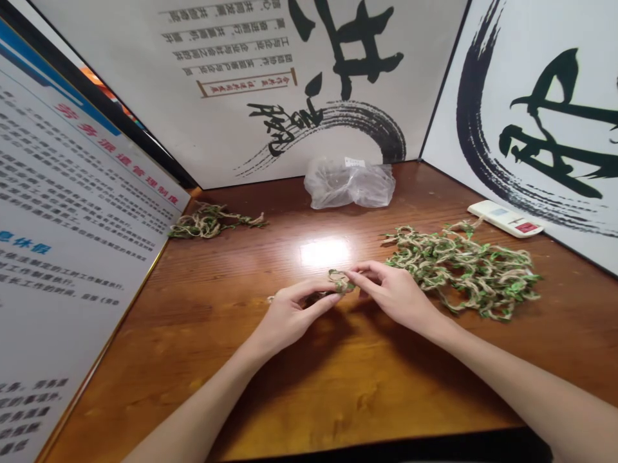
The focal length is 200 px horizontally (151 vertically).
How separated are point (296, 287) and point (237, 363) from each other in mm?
117

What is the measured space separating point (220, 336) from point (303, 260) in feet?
0.630

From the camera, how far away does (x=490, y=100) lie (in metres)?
0.350

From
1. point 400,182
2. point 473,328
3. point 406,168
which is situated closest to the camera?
point 473,328

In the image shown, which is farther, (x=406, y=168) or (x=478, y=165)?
(x=406, y=168)

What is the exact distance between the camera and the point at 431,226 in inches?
15.53

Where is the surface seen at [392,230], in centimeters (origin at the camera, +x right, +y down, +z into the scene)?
(17.3, -0.2, 40.4)

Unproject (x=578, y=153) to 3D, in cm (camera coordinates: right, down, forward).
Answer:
(39.2, -15.1, 25.8)

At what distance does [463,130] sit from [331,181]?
1.091 feet

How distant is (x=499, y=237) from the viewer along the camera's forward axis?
0.355 m

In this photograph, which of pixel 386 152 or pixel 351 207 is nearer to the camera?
pixel 351 207

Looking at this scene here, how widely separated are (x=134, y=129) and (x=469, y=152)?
83.7 cm

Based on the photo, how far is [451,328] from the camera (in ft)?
0.651

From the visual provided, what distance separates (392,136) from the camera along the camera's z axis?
544 millimetres

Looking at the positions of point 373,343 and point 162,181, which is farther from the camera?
point 162,181

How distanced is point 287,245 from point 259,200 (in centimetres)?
28.0

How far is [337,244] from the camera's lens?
397 millimetres

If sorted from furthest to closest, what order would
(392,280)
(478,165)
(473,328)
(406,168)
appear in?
(406,168) → (478,165) → (473,328) → (392,280)

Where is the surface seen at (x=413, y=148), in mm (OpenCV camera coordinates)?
(312, -329, 573)

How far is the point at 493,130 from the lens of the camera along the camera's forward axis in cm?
36.0

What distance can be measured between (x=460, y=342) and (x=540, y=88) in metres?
0.484

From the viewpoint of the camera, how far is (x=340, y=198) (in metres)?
0.470

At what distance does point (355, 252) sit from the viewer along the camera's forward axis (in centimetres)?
37.6
